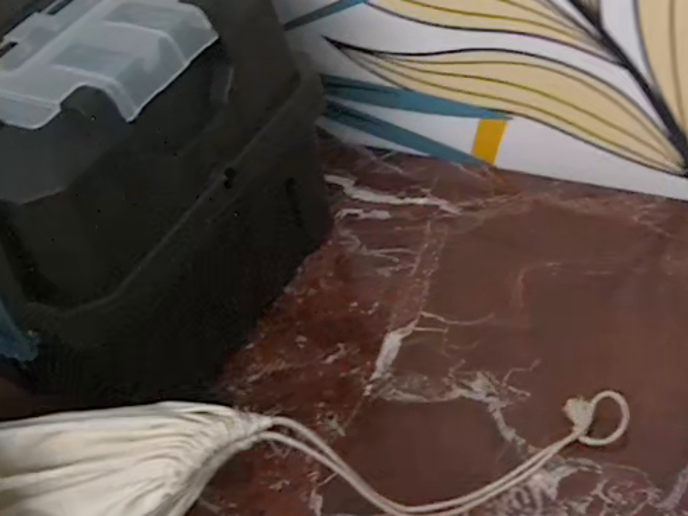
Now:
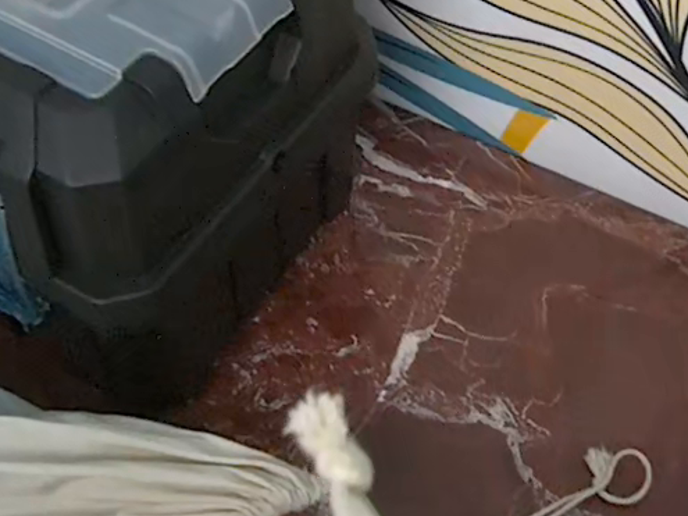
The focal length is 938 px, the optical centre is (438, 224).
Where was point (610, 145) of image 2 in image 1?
[568, 131]
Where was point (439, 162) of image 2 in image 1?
[415, 184]
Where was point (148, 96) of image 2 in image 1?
[83, 120]
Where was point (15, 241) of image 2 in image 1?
out of view
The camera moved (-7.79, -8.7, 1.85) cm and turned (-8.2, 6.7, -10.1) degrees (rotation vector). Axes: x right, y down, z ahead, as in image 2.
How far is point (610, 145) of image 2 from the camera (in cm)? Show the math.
Match in image 1: (568, 131)
Lens distortion: small
Corrected for the turn = (568, 131) rotated by (8.2, -6.7, 10.1) degrees = (486, 10)
Disparity in y = 10 - 145 = -135 px
Pixels from centre = 10 - 224 = -214 px
Depth = (focal length * move down - pixels from centre * move ahead) / disparity = (938 * (-8.7) - (-214) * 1.85) / (-135) = (-8160.6 - (-395.9)) / (-135) = -7764.7 / (-135) = 57.5 cm
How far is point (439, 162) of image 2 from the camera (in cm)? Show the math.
Match in image 1: (415, 184)
Lens distortion: small
Corrected for the turn = (415, 184) rotated by (8.2, -6.7, 10.1) degrees = (323, 34)
Disparity in y = 34 - 162 = -128 px
Pixels from centre = 34 - 224 = -190 px
Depth = (focal length * move down - pixels from centre * move ahead) / disparity = (938 * (-8.7) - (-190) * 1.85) / (-128) = (-8160.6 - (-351.5)) / (-128) = -7809.1 / (-128) = 61.0 cm
